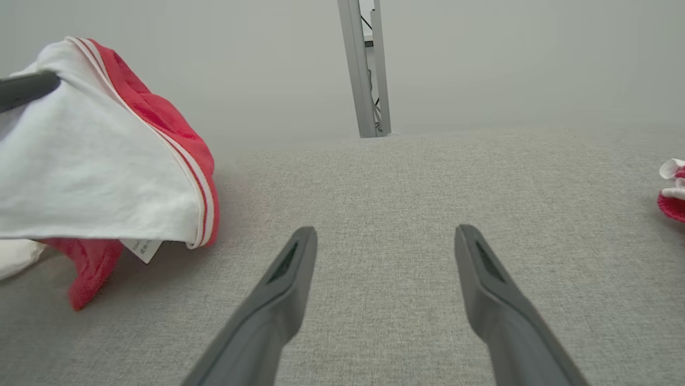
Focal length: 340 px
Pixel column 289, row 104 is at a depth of 701 mm.
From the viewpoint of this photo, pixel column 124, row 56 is 695 mm away.
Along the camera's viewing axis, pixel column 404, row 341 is 170 mm out.
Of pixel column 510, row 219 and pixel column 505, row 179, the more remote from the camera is pixel column 505, row 179.
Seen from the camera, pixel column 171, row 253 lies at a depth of 261 mm.
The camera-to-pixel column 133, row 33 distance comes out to 671 mm.
